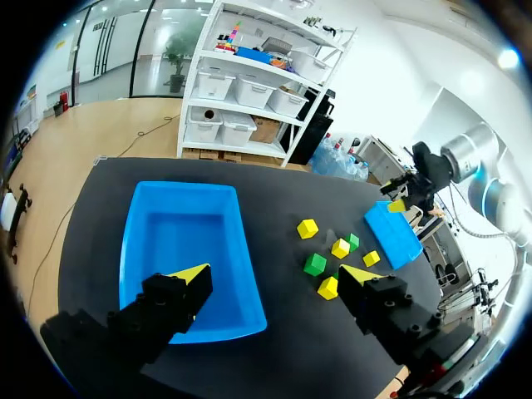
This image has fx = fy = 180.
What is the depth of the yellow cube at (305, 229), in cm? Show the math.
True size ~ 4.4 cm
Edge pixels: (298, 233), (316, 224)
Size in pixels = sqrt((316 - 298)**2 + (233 - 224)**2) = 20 px
Depth = focal length * true size / size in pixels = 180 * 4.4 / 20 = 39.6 cm
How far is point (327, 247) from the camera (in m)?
0.385
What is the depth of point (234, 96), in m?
1.313
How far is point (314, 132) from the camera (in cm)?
176.5
